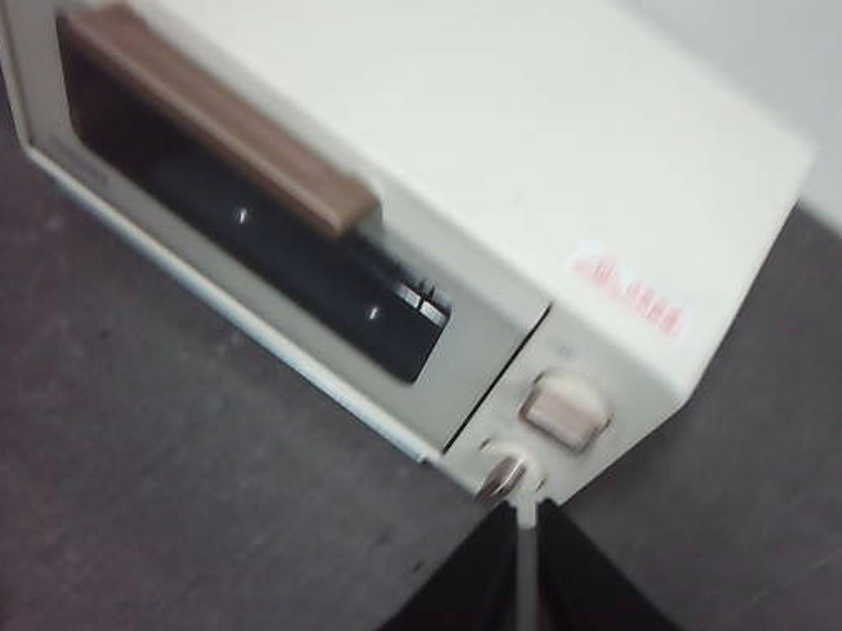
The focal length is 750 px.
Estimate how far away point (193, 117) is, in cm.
27.8
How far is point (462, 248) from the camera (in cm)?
29.1
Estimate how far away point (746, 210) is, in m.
0.352
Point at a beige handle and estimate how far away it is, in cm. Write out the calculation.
Location: (108, 34)
Edge pixels: (81, 11), (357, 221)
Size in the image = √((357 - 81)² + (221 - 11)²) = 347 px
Real size ≈ 13.2 cm
Distance from the camera = focal length × real size / size in the image = 750 × 13.2 / 347 = 28.5 cm
